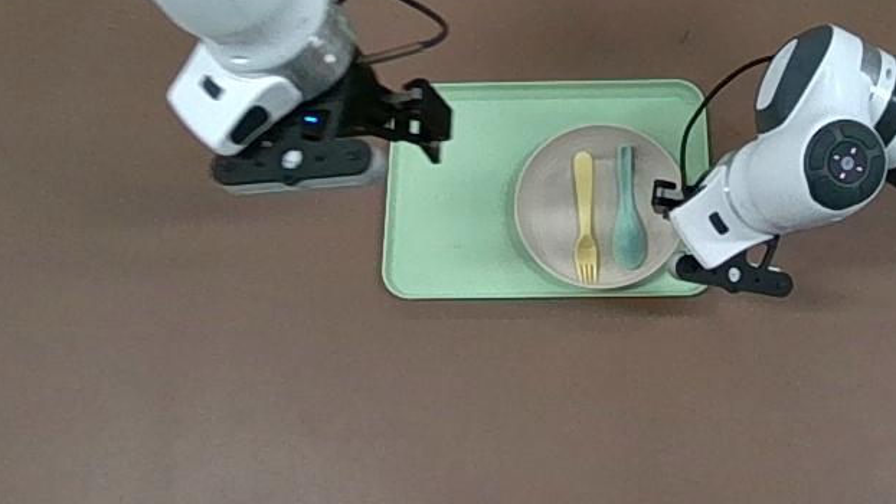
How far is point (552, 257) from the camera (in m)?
1.09
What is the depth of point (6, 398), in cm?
105.8
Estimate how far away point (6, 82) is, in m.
1.20
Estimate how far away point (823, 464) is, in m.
1.02
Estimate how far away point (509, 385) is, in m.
1.06
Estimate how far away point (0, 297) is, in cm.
110.0
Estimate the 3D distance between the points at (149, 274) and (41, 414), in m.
0.18
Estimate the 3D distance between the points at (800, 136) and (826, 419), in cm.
43.0
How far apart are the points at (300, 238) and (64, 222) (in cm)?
28.7
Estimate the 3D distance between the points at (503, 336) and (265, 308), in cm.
27.6
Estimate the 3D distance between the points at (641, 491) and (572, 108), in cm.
45.1
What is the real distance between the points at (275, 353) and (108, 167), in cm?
32.1
